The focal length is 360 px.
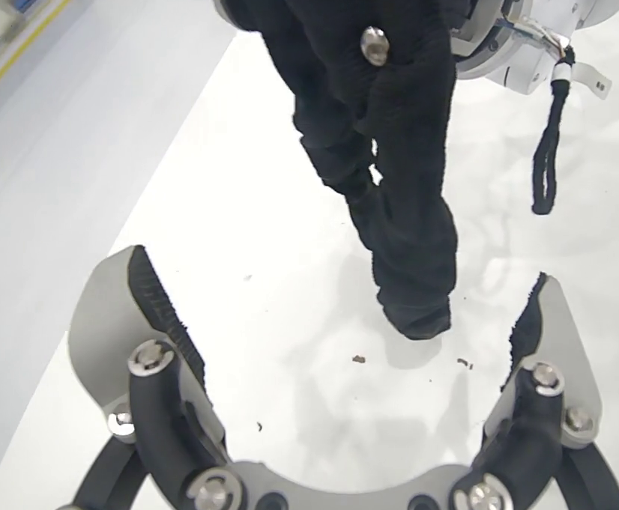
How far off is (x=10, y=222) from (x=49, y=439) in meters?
1.67

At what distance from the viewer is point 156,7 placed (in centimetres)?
220.4

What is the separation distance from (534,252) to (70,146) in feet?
6.61

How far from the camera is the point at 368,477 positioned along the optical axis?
24.3 cm

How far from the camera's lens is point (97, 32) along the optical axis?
7.398 feet

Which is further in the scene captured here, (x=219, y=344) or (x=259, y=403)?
(x=219, y=344)

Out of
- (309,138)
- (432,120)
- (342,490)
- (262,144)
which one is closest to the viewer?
(432,120)

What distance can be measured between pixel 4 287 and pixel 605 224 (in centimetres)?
183.3

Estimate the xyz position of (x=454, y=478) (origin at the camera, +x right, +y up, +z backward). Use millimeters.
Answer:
(25, -39, -59)

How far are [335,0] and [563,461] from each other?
110 mm

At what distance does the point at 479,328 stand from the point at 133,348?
0.825 feet

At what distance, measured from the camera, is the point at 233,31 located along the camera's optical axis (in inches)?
72.47

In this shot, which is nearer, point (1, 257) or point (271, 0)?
point (271, 0)

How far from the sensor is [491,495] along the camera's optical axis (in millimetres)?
53

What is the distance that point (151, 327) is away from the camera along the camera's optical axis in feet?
0.30

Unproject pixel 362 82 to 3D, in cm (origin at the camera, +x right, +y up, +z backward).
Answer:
(1.1, 3.7, -7.7)

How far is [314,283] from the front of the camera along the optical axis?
1.083 ft

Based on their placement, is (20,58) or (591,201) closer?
(591,201)

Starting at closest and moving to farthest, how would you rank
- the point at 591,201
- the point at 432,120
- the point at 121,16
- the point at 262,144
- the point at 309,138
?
the point at 432,120 → the point at 309,138 → the point at 591,201 → the point at 262,144 → the point at 121,16

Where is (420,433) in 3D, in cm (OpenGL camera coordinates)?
(7.9, -12.8, -24.6)

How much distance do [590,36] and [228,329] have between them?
520mm

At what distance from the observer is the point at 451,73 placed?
0.235 feet

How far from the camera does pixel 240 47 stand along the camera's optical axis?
0.56 metres
